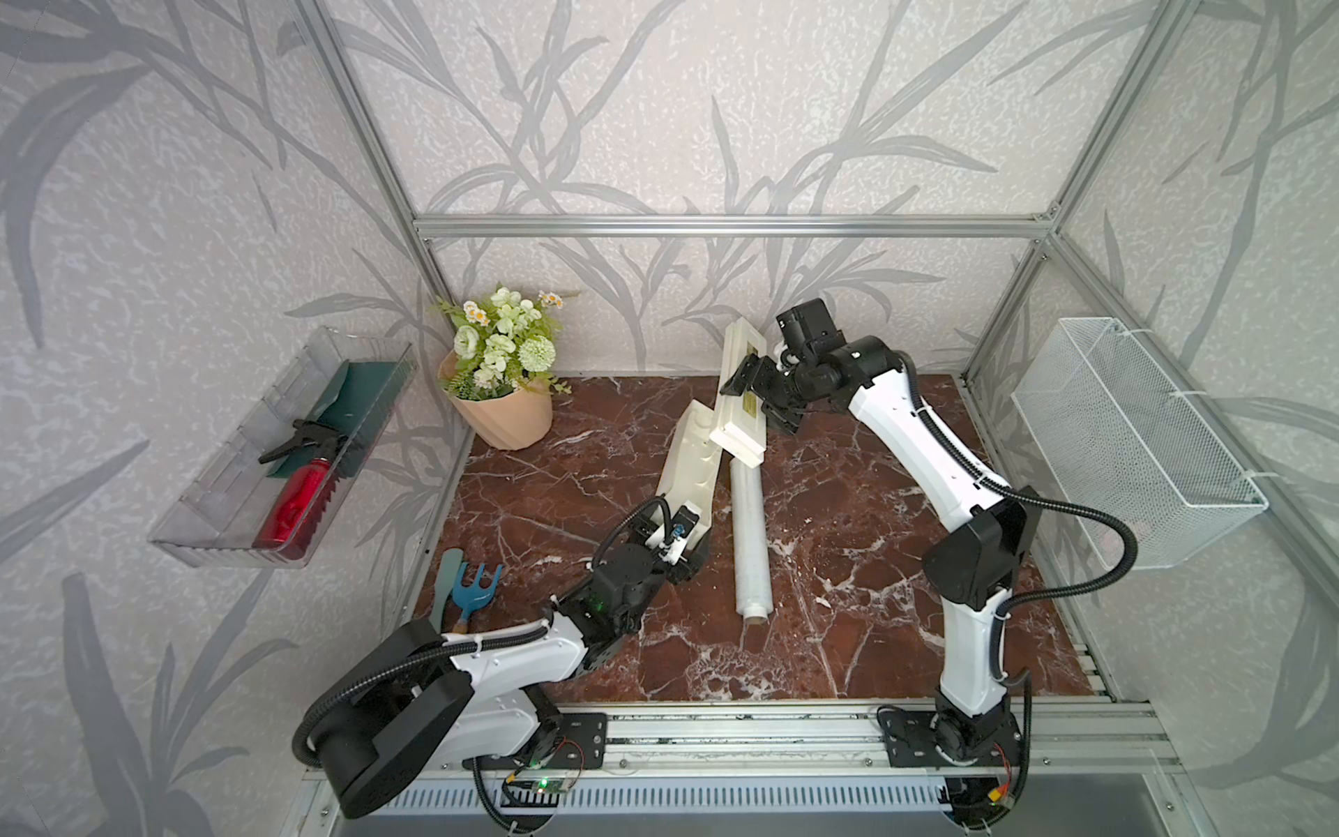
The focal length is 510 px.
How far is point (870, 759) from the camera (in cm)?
73.5
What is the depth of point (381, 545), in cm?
90.0
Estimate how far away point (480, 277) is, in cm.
106.5
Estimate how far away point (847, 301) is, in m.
1.126
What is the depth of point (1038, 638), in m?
0.848
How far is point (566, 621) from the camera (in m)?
0.622
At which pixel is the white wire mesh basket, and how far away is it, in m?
(1159, 463), 0.624 m
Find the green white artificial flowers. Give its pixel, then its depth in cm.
(505, 344), 88.3 cm
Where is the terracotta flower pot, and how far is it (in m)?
(520, 418), 0.970 m
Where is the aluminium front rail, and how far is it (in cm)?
(1039, 739), 76.3 cm
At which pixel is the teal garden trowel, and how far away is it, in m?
(450, 563), 0.916 m
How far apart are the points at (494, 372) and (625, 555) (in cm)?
44.1
